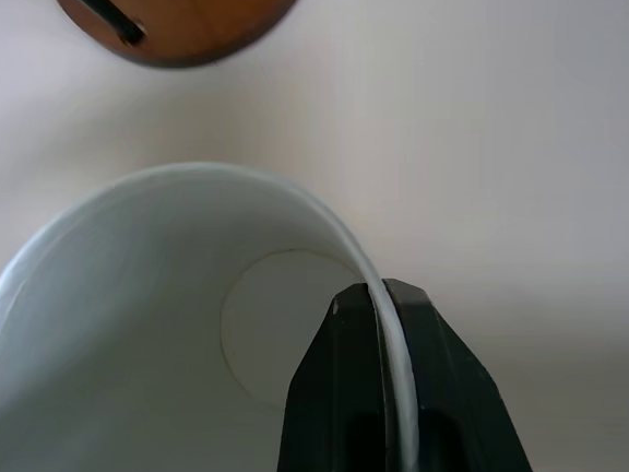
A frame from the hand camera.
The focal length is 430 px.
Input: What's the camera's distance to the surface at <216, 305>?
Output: 13.0 centimeters
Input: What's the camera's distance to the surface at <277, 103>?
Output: 16.0 centimeters
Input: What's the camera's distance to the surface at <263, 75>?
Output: 16.1 centimeters
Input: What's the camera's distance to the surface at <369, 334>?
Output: 6.7 centimeters
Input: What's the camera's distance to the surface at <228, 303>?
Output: 13.4 centimeters
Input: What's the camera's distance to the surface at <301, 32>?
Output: 16.0 centimeters
